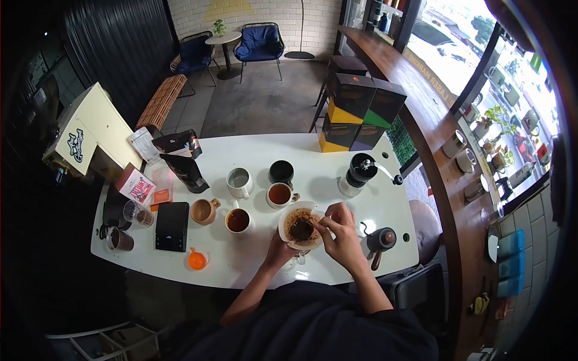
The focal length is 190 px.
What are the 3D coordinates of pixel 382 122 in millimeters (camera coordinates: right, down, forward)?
(357, -206, 568)

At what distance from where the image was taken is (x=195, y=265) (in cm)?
50.7

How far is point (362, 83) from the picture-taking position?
44.8cm

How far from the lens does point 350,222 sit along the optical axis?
1.126 ft

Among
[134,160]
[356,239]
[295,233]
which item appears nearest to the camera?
[356,239]

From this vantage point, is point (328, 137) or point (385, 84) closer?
point (385, 84)

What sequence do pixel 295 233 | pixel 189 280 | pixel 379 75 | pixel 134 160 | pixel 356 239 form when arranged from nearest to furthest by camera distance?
1. pixel 356 239
2. pixel 295 233
3. pixel 189 280
4. pixel 134 160
5. pixel 379 75

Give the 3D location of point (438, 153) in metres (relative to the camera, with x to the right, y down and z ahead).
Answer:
(0.633, -0.109, 0.547)

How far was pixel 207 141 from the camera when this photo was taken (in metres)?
0.740

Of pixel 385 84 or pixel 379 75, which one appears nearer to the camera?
pixel 385 84

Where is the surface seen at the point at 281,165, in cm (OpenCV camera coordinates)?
(-0.3, -4.8, 63.3)

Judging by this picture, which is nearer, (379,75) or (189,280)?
(189,280)

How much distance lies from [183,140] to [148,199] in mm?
294

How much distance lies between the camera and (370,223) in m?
0.599

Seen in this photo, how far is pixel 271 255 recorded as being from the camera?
46.6cm

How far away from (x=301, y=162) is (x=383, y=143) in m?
0.397

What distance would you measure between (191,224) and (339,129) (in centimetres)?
62.3

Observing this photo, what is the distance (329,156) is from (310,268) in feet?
1.421

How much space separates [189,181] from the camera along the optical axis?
1.878 ft

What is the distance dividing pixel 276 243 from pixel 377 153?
59.0cm

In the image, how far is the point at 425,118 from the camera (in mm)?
638

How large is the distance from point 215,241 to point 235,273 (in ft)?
0.423

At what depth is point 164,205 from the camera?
23.44 inches
